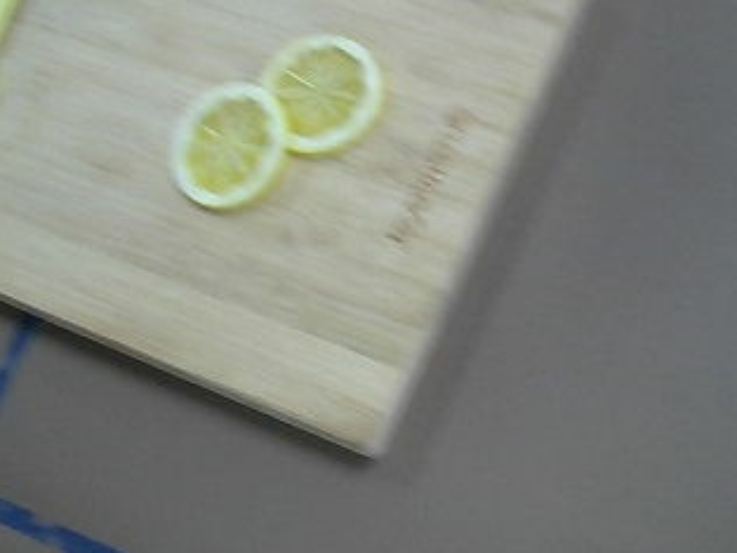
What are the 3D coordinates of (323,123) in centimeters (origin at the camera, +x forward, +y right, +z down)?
(49.6, -1.9, -6.8)

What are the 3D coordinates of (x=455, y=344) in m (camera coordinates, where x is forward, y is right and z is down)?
(0.454, 0.036, 0.029)

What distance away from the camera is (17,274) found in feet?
1.70

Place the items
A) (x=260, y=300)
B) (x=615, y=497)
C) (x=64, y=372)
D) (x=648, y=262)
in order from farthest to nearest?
(x=64, y=372) → (x=260, y=300) → (x=648, y=262) → (x=615, y=497)

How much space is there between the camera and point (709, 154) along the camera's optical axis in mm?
456

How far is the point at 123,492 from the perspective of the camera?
473 millimetres

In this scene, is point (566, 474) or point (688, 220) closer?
point (566, 474)

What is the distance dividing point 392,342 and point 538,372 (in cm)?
6.1

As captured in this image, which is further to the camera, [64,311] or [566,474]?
[64,311]

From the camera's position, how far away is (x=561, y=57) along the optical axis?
0.49 m

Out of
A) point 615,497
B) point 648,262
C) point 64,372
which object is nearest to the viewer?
point 615,497

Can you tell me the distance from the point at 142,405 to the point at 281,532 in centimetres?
9.0

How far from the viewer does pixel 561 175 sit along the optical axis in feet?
1.55

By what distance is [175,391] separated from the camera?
0.49 meters

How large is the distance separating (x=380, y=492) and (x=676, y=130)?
200 mm

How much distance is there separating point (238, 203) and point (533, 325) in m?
0.14

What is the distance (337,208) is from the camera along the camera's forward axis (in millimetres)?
480

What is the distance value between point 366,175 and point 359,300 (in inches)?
2.31

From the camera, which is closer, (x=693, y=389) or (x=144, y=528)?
(x=693, y=389)

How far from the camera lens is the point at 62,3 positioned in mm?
575

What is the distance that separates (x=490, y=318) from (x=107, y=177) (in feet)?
0.64

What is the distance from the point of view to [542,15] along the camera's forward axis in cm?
49.0

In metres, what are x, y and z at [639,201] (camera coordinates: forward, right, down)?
(0.456, 0.115, -0.032)
